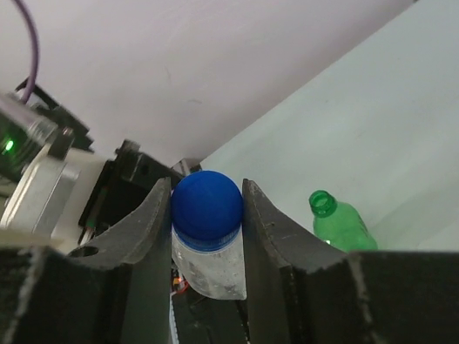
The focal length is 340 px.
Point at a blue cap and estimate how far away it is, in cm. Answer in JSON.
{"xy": [205, 203], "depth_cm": 13.0}
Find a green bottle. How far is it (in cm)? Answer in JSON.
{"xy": [340, 226], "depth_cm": 40.9}
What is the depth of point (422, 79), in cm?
64.1
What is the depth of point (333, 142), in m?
0.67
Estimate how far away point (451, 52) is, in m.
0.64
